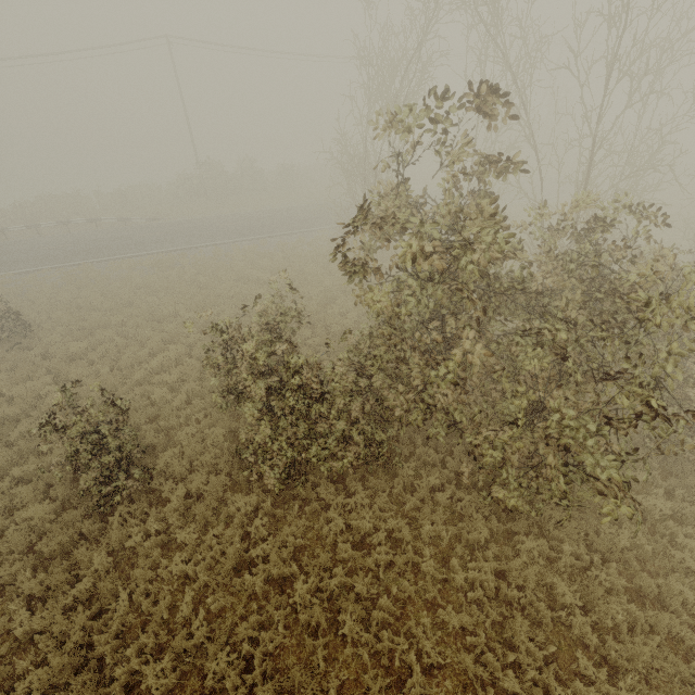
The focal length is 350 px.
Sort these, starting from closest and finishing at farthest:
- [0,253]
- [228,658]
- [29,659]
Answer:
[228,658] → [29,659] → [0,253]

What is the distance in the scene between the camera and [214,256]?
21.3m

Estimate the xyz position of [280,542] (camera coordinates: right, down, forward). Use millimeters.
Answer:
(-1465, 4275, 7621)

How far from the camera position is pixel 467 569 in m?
7.34

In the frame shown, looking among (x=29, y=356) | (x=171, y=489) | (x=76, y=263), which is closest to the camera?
(x=171, y=489)

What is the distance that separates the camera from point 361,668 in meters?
6.13

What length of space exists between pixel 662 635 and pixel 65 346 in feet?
63.1

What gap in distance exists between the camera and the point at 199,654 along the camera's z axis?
20.9 ft

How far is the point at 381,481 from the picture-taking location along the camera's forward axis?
339 inches

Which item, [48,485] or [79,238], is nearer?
[48,485]

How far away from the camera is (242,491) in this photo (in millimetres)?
8977

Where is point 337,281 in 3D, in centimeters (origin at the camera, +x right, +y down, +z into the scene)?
(-53, -337, 1781)

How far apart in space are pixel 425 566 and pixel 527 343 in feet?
16.3

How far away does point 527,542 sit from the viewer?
707 cm

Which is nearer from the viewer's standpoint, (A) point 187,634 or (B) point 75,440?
(A) point 187,634

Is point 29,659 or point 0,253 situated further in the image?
point 0,253

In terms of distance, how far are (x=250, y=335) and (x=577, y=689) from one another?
9279 mm

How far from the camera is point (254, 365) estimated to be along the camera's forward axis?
7.28 meters

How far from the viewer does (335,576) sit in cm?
725

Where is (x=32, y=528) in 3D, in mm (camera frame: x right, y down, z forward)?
(-7560, 4333, 8328)

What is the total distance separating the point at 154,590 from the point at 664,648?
9493 millimetres
